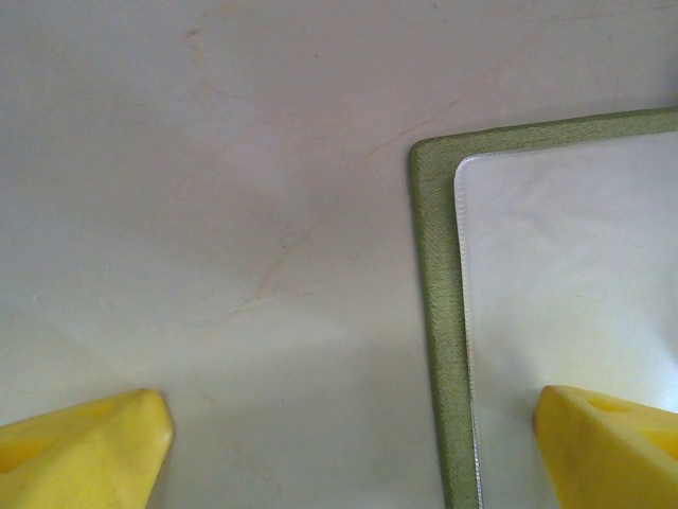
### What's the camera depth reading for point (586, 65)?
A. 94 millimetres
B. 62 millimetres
A

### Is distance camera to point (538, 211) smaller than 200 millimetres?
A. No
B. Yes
B

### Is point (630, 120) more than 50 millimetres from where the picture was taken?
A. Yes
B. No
A

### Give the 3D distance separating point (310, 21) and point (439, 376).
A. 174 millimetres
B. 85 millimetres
B

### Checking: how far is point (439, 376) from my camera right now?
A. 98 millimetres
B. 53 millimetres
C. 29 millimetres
A

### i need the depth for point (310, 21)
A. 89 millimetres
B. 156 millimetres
A

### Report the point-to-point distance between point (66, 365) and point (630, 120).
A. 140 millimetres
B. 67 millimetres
A

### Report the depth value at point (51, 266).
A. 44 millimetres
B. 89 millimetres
B

